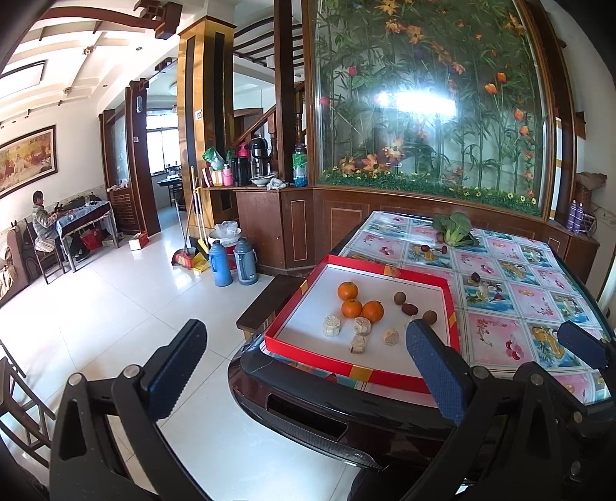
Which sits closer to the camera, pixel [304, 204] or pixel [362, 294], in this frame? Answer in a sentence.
Pixel [362, 294] is closer to the camera.
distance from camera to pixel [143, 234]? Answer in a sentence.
The depth is 9.2 ft.
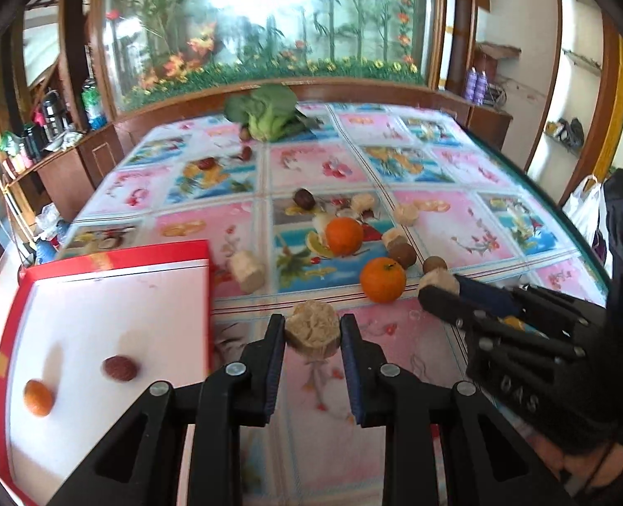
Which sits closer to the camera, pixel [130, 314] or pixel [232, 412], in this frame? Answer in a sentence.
Pixel [232, 412] is closer to the camera.
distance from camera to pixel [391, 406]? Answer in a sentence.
The depth is 0.2 ft.
